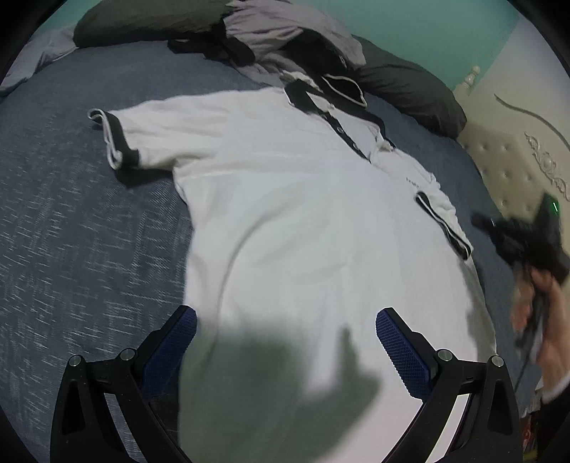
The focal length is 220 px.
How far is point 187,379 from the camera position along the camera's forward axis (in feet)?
0.327

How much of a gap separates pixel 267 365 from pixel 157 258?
0.099 metres

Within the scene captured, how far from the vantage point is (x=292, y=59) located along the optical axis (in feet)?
1.295

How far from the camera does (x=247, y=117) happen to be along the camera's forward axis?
0.748ft

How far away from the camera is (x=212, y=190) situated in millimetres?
160

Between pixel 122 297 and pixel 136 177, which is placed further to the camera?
pixel 136 177

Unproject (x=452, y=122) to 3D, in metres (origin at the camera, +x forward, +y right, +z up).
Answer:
(0.731, 0.827, 0.591)

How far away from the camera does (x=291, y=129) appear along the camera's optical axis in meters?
0.255

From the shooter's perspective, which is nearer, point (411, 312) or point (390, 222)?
point (411, 312)

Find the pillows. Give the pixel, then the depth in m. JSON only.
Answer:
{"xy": [410, 96], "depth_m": 0.660}

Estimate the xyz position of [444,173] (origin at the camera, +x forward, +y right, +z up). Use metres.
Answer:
(0.512, 0.478, 0.207)

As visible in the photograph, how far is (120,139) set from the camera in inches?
5.26

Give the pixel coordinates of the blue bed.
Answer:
[82,228]

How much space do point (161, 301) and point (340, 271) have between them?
0.134m

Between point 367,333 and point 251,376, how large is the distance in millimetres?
95

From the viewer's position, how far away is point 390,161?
0.346 m

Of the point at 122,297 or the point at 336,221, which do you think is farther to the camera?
the point at 336,221

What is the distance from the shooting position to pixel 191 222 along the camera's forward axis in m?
0.151

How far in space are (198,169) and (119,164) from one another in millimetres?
67
